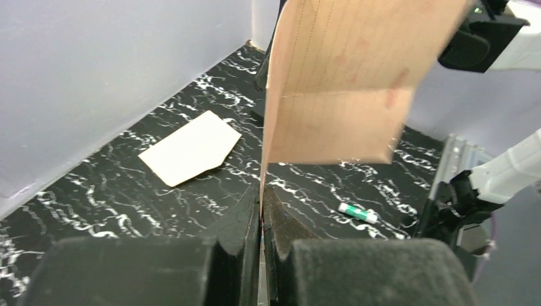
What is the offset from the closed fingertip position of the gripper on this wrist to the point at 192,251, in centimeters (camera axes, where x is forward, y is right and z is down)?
(-11.6, -0.7, -0.6)

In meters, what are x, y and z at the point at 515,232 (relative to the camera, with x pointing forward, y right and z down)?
(0.638, 0.585, 0.180)

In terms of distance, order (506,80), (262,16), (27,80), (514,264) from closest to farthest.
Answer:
(27,80), (514,264), (506,80), (262,16)

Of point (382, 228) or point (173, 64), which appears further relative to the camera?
point (173, 64)

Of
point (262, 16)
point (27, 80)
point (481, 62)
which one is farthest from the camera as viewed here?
point (262, 16)

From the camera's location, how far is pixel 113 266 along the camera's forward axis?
32mm

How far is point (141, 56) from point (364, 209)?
2.060ft

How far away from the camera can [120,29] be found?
0.568 meters

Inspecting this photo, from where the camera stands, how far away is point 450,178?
2.349 ft

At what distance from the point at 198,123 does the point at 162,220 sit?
27.0 centimetres

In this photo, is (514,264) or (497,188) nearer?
(497,188)

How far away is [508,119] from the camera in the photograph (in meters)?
0.697

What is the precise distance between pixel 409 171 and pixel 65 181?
818 mm

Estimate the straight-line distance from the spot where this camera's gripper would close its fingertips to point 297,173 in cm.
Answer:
52.6

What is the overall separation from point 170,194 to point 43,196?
255 mm

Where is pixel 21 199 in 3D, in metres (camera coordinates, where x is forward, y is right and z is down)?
(0.555, -0.498, 0.089)

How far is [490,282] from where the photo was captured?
56.5 cm

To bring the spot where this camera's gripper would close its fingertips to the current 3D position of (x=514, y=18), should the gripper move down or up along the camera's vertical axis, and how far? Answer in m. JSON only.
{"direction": "up", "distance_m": 0.156}

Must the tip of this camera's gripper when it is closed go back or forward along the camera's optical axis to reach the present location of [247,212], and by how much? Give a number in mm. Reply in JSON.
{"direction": "back", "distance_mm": 49}

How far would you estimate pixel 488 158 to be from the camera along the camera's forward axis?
2.531 feet

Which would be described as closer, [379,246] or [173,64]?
[379,246]

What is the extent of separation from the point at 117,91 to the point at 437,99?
32.61 inches

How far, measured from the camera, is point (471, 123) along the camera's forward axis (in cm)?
75.2

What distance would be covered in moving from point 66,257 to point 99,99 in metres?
0.681

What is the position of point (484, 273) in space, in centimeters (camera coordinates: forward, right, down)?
(57.3, 46.1, 24.9)

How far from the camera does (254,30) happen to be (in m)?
0.962

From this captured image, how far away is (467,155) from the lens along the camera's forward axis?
0.766 meters
